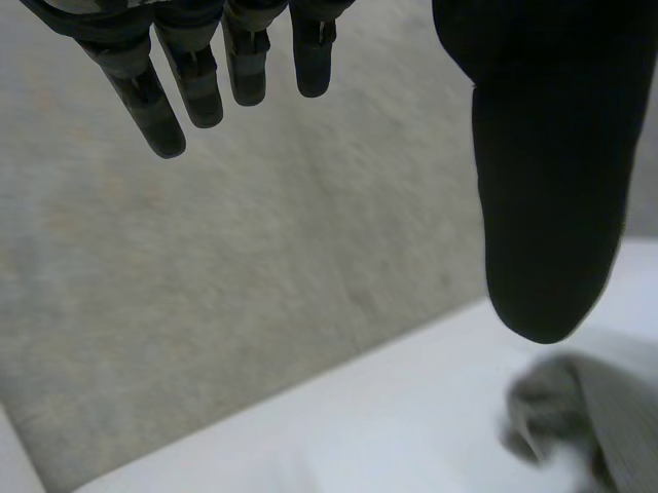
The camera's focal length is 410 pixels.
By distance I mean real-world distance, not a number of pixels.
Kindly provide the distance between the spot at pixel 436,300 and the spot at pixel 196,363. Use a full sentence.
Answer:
The spot at pixel 436,300 and the spot at pixel 196,363 sit about 0.471 metres from each other.
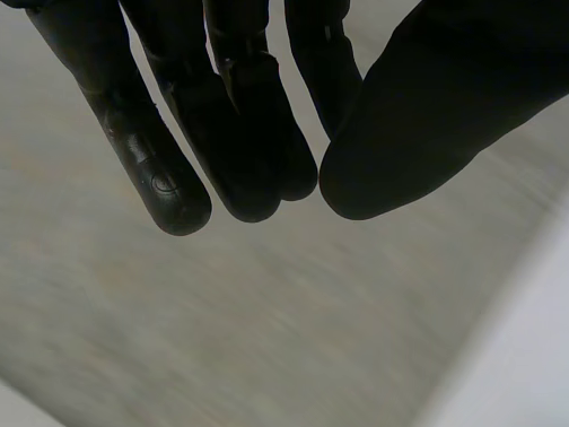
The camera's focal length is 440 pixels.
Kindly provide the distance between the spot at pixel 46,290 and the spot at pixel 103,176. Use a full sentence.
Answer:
The spot at pixel 46,290 and the spot at pixel 103,176 sit about 0.151 metres from each other.
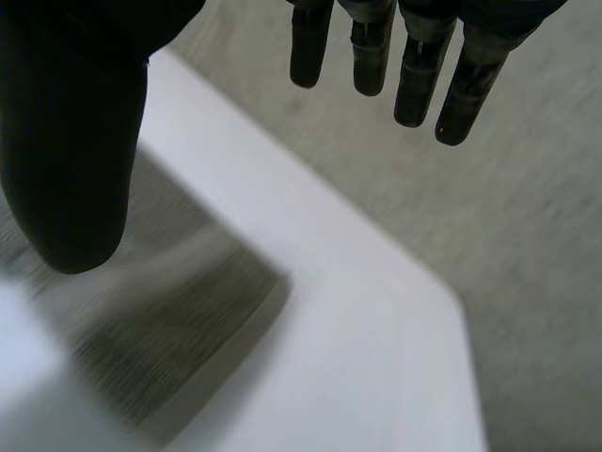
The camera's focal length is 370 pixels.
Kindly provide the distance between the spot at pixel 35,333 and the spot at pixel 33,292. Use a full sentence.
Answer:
The spot at pixel 35,333 and the spot at pixel 33,292 sit about 0.028 metres from each other.
